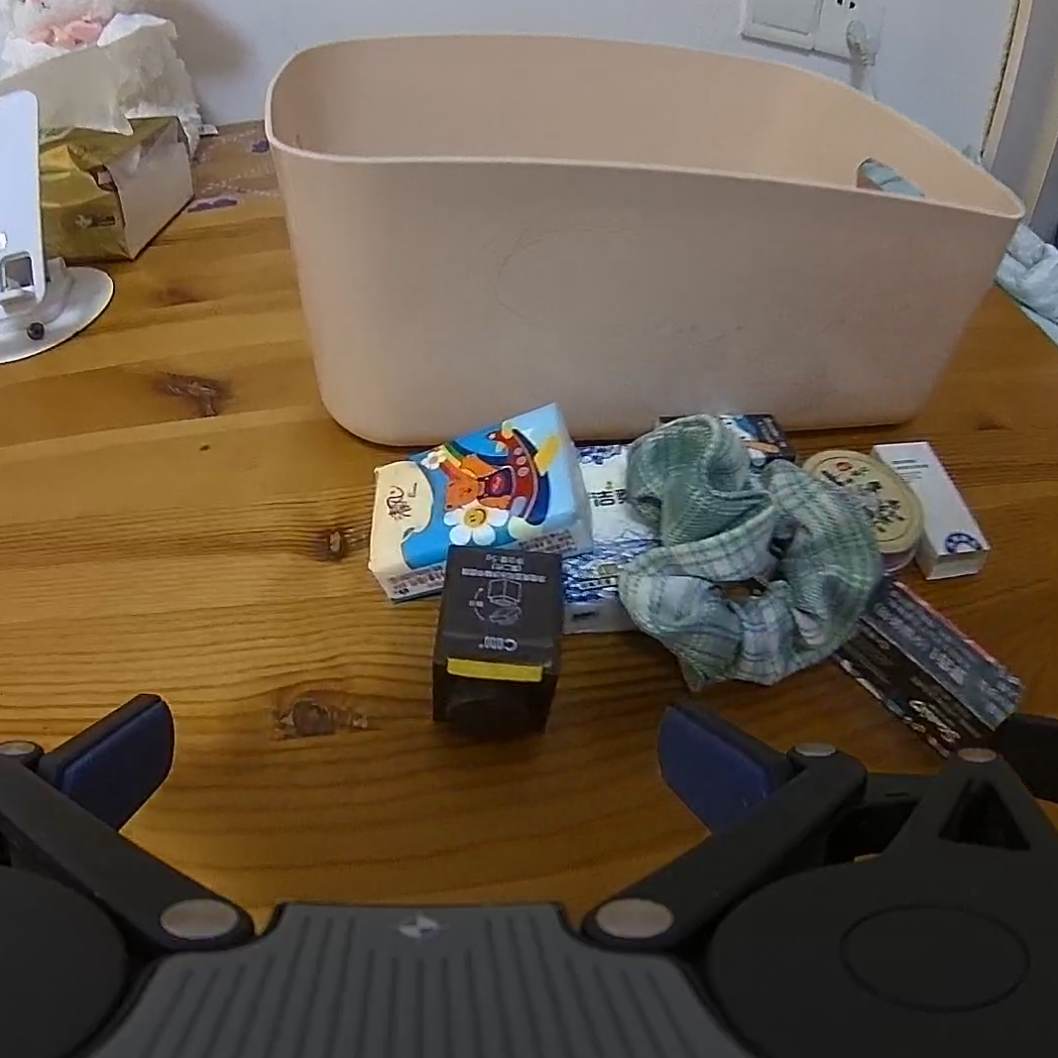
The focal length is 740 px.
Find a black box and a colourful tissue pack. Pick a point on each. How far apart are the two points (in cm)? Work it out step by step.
Black box: pixel (498, 644), depth ≈ 18.5 cm
Colourful tissue pack: pixel (483, 495), depth ≈ 21.5 cm
Difference in the image plane ≈ 3.9 cm
Depth difference = 21.5 - 18.5 = 3.0 cm
Distance = sqrt(difference in the image plane^2 + depth difference^2) = sqrt(3.9^2 + 3.0^2) = 4.9 cm
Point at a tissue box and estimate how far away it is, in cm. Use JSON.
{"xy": [111, 177], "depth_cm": 36.0}
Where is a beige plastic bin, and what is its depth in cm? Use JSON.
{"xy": [637, 277], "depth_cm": 20.8}
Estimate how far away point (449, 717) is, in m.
0.190
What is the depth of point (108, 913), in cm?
6.1
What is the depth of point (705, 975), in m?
0.051
